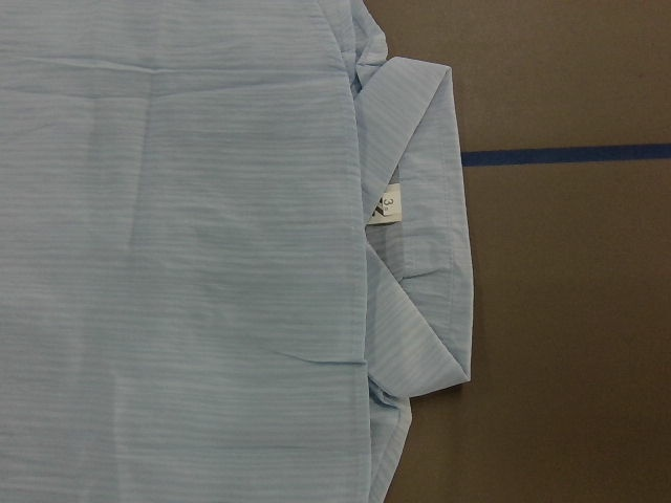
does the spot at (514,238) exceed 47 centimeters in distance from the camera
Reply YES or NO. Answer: NO
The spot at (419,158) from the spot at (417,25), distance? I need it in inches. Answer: ~3.8 inches
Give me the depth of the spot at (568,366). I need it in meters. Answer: ~0.286 meters
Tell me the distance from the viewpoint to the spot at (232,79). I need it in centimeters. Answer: ~33.2 centimeters
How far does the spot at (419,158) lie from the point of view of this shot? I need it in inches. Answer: ~12.1 inches
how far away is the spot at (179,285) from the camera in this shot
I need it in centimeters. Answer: ~31.0 centimeters
